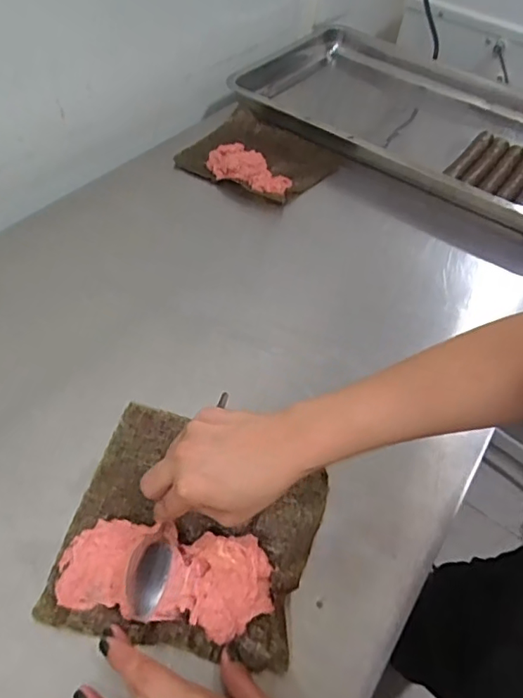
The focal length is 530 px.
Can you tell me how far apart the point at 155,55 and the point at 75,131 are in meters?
0.233

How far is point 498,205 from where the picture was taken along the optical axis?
2.382 ft

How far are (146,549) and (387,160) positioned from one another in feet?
2.139

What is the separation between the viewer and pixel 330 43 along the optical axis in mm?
1057

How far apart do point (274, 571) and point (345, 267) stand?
0.386 m

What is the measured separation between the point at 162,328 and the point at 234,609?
11.49 inches

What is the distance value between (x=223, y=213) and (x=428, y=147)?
0.572 metres

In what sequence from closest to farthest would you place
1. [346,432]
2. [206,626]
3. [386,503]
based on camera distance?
1. [346,432]
2. [206,626]
3. [386,503]

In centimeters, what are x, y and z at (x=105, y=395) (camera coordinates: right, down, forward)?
(-15.8, 4.5, 54.5)

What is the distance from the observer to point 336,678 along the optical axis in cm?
41.5

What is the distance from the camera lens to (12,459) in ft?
1.621

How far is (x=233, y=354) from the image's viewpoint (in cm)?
57.9

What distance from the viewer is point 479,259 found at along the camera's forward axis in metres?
0.706

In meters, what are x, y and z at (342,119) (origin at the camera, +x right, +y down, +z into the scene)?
(0.175, -0.496, 1.103)

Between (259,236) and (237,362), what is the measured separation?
206 mm

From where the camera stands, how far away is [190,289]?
2.101 ft

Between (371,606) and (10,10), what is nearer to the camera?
(371,606)

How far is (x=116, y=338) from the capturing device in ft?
1.909

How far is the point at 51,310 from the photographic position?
0.605 meters

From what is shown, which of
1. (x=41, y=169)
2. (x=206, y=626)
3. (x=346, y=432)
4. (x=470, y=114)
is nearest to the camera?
(x=346, y=432)

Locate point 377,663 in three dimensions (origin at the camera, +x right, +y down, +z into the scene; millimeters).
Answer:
(86, 231, 424)

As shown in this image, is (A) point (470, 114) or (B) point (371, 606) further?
(A) point (470, 114)

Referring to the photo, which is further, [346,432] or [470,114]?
[470,114]
